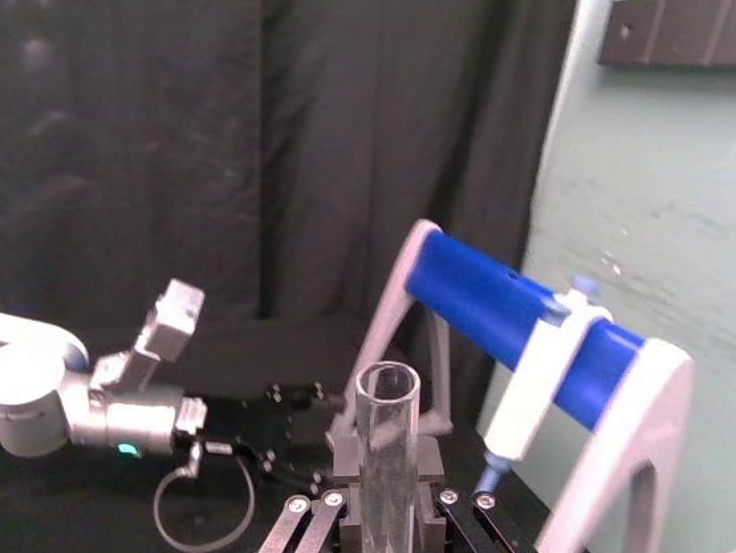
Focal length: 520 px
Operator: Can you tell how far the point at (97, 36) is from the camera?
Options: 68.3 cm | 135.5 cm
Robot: 68.3 cm
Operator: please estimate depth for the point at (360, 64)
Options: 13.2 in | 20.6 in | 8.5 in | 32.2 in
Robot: 32.2 in
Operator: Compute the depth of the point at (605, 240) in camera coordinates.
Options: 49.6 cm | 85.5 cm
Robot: 85.5 cm
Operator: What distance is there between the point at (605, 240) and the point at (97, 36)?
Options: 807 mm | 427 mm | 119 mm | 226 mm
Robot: 807 mm
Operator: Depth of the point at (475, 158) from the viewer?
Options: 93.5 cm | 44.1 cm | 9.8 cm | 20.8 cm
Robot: 93.5 cm
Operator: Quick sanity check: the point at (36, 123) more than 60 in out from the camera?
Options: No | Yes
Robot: No
